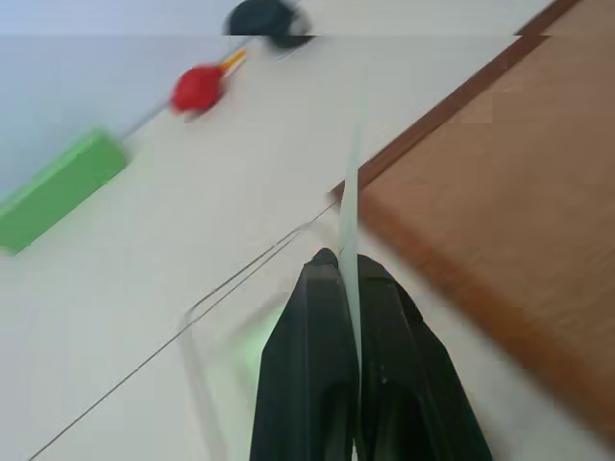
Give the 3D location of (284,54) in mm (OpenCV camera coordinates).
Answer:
(-32, -242, 510)

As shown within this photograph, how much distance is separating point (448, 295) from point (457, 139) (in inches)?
4.96

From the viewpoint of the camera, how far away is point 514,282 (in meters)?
0.192

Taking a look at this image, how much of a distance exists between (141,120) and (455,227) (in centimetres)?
54.2

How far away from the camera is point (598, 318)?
16.6 cm

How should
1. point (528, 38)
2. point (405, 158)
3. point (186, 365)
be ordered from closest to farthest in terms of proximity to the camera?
point (186, 365), point (405, 158), point (528, 38)

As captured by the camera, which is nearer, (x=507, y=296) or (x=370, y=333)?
(x=370, y=333)

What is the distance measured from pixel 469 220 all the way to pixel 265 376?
0.194 m

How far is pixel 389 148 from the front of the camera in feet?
0.977

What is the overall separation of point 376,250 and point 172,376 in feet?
0.503

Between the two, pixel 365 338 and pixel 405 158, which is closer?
pixel 365 338

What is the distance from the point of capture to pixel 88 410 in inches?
10.13

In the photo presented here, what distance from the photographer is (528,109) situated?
0.855 ft

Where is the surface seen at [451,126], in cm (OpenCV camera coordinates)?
(10.7, -8.0, 28.3)

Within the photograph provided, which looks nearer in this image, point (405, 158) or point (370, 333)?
point (370, 333)

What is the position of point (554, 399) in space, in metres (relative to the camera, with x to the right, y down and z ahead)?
(0.103, 0.070, 0.155)

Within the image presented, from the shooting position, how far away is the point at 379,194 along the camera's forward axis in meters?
0.270

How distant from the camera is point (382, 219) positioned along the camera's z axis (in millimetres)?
255

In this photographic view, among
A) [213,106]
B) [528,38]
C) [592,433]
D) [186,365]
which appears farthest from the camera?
[213,106]

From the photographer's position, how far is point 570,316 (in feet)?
0.562

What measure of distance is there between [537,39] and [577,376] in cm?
27.3

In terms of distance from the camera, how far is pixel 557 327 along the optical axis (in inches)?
6.73

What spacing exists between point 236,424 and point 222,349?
0.050 metres
